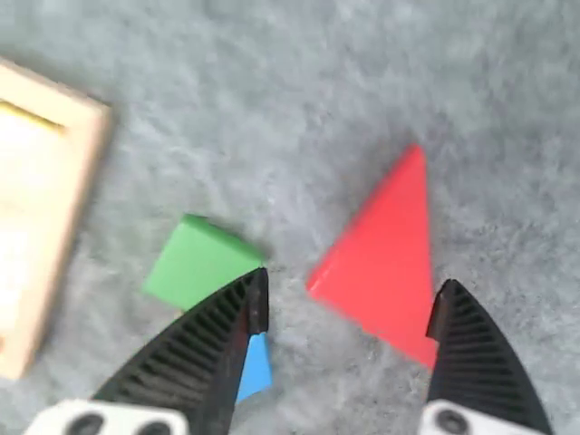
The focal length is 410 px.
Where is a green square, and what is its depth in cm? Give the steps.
Location: (202, 258)
Edge pixels: (181, 308), (226, 232)
Span in the image = √((226 - 181)² + (308 - 232)²) = 88 px
True span ≈ 3.6 cm
Depth = focal length · true span / span in the image = 410 · 3.6 / 88 = 16.8 cm
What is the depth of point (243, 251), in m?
0.154
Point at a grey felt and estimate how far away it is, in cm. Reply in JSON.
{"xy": [265, 112], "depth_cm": 14.1}
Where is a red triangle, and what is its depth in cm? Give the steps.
Location: (373, 276)
Edge pixels: (321, 262), (429, 256)
Span in the image = √((429 - 321)² + (262 - 256)²) = 108 px
True span ≈ 4.1 cm
Depth = focal length · true span / span in the image = 410 · 4.1 / 108 = 15.6 cm
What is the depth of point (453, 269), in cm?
16.4
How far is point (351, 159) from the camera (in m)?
0.148
